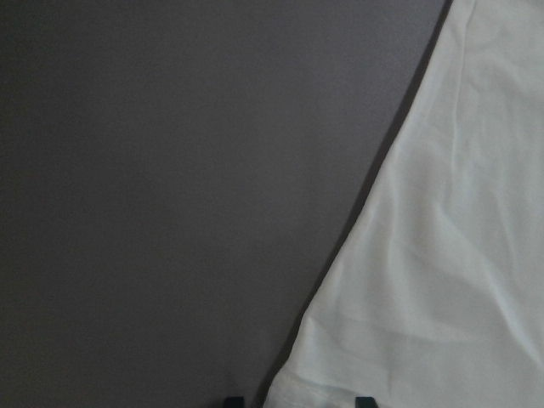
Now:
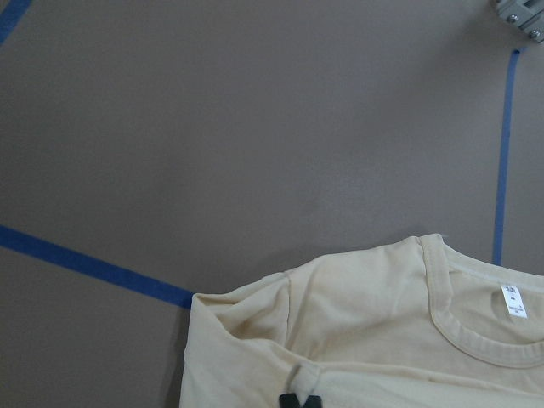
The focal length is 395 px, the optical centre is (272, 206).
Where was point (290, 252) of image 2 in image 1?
out of view
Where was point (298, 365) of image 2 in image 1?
out of view
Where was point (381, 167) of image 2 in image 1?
out of view
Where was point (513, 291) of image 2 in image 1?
out of view
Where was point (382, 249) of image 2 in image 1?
out of view
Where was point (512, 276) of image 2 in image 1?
out of view
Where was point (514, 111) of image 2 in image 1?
out of view
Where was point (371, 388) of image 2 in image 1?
out of view
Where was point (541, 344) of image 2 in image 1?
out of view
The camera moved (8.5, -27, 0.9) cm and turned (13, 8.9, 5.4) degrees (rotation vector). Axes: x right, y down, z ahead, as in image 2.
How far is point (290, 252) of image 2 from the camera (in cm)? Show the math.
In image 1: out of view, so can't triangulate
Estimated depth ~ 26.7 cm
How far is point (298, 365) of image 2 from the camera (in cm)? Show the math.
In image 1: out of view, so can't triangulate
Estimated depth ~ 21.9 cm
